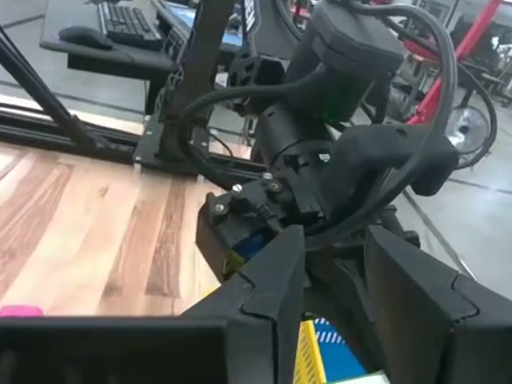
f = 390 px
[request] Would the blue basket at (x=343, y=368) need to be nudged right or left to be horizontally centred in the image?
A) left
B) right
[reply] A
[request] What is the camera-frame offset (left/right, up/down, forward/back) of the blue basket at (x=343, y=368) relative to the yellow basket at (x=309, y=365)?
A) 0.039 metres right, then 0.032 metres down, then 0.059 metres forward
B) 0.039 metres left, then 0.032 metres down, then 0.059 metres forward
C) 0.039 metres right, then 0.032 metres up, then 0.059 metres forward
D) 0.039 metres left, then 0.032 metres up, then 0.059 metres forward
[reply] A
